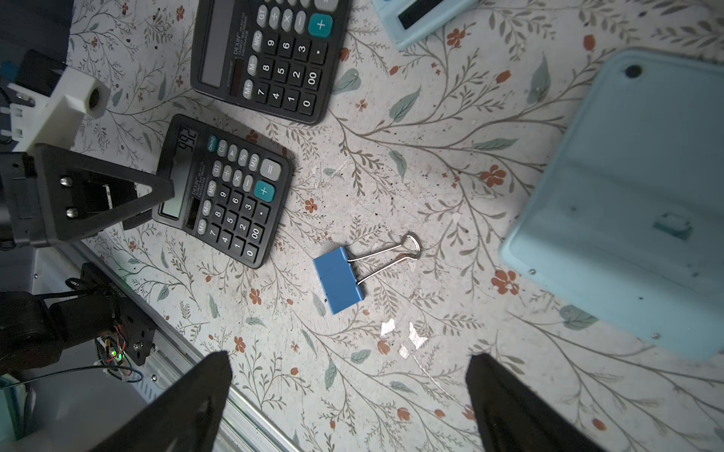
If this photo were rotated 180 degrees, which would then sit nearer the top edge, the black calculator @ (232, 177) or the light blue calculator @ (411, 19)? The black calculator
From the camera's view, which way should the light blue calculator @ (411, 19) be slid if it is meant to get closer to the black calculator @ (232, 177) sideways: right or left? Left
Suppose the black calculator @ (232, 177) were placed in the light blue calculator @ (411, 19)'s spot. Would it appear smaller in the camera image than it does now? No
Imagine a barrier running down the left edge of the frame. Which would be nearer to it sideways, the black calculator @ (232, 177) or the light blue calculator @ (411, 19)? The black calculator
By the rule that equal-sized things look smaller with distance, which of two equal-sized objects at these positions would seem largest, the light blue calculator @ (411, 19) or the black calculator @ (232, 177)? The light blue calculator
